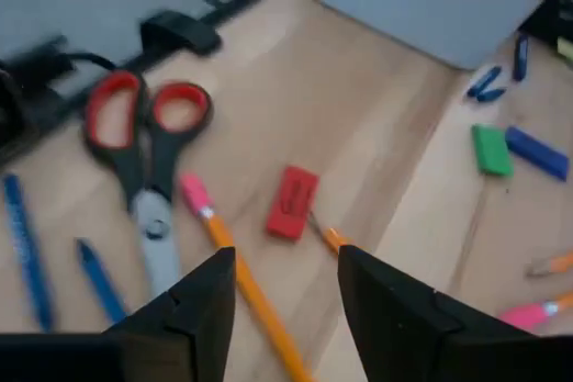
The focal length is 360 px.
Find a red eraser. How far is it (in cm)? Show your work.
Location: (291, 202)
Opposite edges: (275, 197), (310, 209)
Span in pixels = √((310 − 275)² + (209 − 197)²) = 37 px
Physical span ≈ 2.0 cm
Distance from the camera = focal length × physical span / span in pixels = 360 × 2.0 / 37 = 19.5 cm
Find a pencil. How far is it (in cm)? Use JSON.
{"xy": [248, 287], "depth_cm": 16.6}
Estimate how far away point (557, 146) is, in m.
0.267
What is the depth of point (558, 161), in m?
0.248
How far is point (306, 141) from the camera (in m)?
0.230
